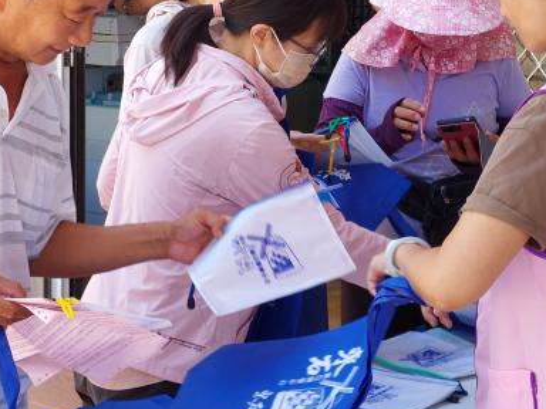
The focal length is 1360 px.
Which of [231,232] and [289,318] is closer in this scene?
[231,232]

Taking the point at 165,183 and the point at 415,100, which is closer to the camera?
the point at 165,183

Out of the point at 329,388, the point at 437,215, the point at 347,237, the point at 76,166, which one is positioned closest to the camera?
the point at 329,388

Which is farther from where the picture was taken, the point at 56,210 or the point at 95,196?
the point at 95,196

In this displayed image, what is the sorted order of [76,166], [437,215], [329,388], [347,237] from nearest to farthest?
[329,388]
[347,237]
[437,215]
[76,166]

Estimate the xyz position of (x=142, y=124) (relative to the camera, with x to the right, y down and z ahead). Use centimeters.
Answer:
(-25, -15, 260)

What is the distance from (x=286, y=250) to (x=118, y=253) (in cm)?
30

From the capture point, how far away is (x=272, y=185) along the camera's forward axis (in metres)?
2.48

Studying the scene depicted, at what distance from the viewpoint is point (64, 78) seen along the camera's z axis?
5.73 metres

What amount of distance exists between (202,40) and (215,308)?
757 mm

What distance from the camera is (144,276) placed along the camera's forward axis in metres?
2.59

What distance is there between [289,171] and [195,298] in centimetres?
29

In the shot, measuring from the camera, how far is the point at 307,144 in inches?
114

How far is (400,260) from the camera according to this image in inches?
79.9

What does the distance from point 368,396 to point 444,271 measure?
57cm

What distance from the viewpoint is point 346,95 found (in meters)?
3.49

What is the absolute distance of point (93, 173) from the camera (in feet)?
20.0

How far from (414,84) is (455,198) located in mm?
493

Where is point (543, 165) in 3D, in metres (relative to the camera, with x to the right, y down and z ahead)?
(0.36, -0.05, 1.79)

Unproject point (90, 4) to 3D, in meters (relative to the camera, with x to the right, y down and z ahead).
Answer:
(-0.25, -0.28, 1.90)

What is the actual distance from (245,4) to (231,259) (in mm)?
697

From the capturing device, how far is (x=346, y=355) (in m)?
2.04

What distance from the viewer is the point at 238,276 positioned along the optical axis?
209 centimetres
